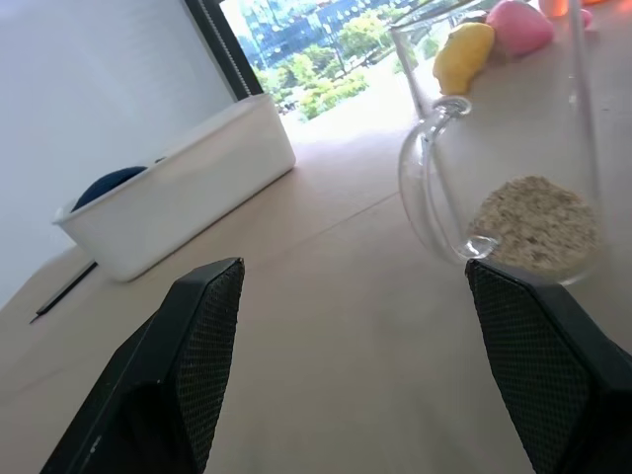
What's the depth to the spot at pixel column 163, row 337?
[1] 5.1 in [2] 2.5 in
[2] 2.5 in

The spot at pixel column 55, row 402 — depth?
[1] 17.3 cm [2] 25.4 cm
[2] 25.4 cm

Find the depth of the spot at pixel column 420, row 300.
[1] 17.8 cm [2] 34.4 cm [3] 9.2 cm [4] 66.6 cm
[1] 17.8 cm

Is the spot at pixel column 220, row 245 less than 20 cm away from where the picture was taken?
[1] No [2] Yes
[1] No

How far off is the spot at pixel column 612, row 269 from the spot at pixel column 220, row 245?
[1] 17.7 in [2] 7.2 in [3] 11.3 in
[3] 11.3 in

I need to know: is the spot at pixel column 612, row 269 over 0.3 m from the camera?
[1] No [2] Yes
[1] No

